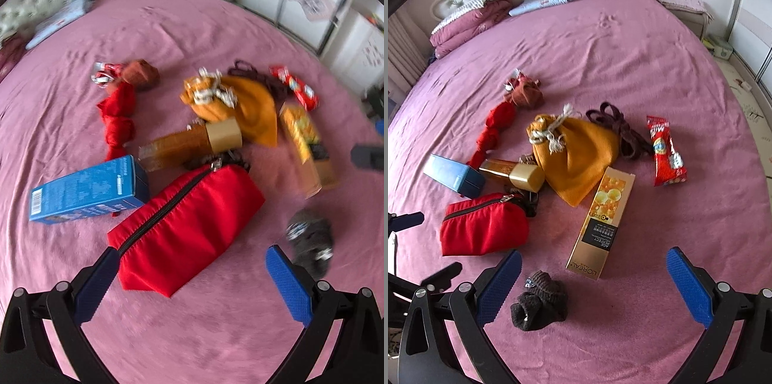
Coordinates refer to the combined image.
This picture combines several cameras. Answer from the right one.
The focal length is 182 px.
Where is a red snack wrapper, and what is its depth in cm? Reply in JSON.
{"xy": [667, 153], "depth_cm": 22.1}
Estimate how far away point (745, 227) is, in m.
0.199
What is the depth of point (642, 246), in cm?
20.9
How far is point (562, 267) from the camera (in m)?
0.212
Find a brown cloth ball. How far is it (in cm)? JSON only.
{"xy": [526, 94], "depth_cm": 26.7}
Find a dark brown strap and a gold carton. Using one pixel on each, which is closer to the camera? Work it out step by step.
Dark brown strap: pixel (618, 130), depth ≈ 22.9 cm
Gold carton: pixel (602, 221), depth ≈ 18.8 cm
Compare the depths: 18.8 < 22.9
Closer to the camera: gold carton
